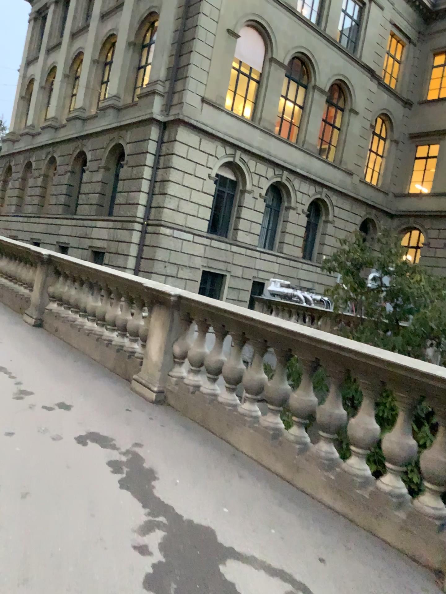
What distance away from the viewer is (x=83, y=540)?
94.2 inches

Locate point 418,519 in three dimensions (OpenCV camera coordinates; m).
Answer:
(1.09, 1.27, 2.77)

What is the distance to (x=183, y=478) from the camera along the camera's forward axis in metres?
3.24

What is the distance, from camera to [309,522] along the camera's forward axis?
2.94m

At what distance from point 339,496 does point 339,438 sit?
397 mm

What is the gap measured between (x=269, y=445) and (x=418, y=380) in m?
1.27

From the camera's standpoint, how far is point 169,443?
3.77 m

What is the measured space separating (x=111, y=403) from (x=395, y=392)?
2491 mm

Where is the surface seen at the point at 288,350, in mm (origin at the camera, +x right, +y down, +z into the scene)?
(488, 444, 3701)

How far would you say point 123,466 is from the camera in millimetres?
3238

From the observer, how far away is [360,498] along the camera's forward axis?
3018 millimetres

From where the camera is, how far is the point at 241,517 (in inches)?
113

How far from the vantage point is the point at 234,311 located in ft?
13.0

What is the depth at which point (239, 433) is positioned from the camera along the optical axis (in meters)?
3.82

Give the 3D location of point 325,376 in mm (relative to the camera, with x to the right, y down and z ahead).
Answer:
(711, 590, 3445)

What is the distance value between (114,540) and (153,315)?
8.41 feet

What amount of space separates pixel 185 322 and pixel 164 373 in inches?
21.1

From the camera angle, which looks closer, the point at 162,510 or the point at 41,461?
the point at 162,510

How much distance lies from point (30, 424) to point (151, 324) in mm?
1523
